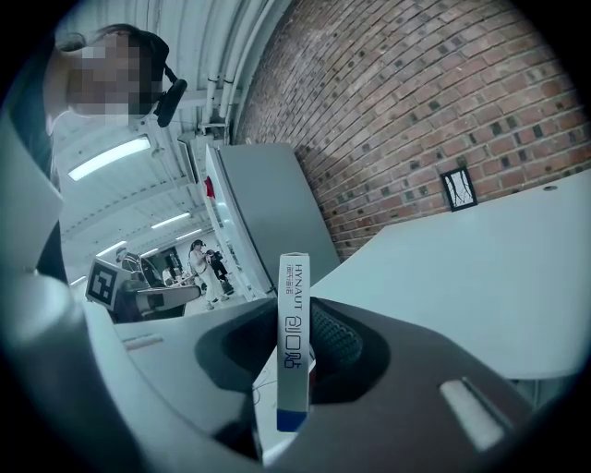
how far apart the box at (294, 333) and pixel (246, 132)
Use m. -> 2.021 m
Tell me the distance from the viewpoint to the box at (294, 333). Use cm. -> 8.9 cm
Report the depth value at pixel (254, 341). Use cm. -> 7.3 cm
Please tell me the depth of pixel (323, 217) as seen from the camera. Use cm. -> 101.2 cm
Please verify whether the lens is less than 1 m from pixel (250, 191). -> yes
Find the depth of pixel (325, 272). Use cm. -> 85.9 cm
